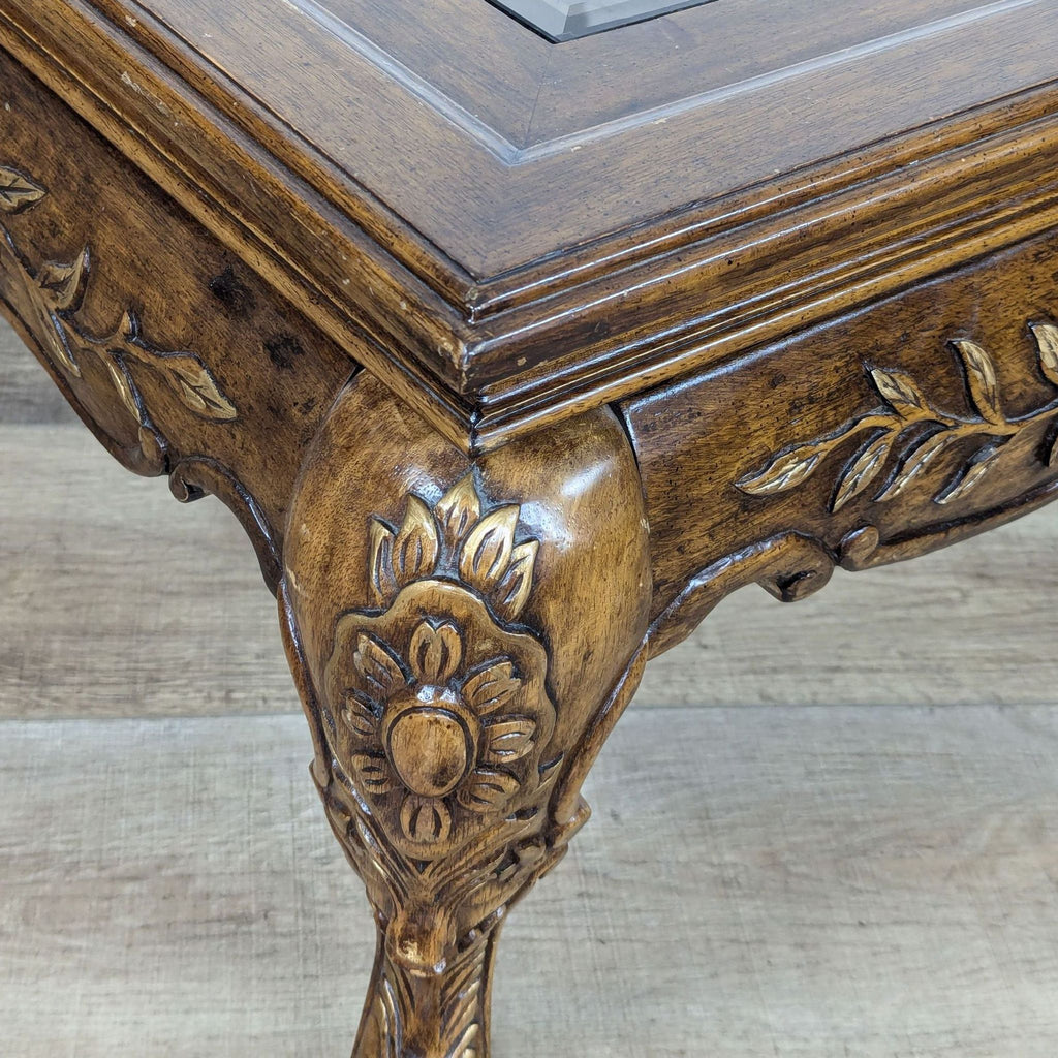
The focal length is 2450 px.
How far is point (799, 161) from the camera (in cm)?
65.0
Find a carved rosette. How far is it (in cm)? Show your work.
Pixel: (442, 674)
Edge pixels: (433, 858), (468, 474)
Size in the image = √((468 − 433)² + (858 − 474)²) = 386 px
Real size ≈ 10.5 cm
Distance from the camera = focal length × real size / size in the image = 2450 × 10.5 / 386 = 66.6 cm
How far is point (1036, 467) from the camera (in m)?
0.79
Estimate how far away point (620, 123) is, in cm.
66.9
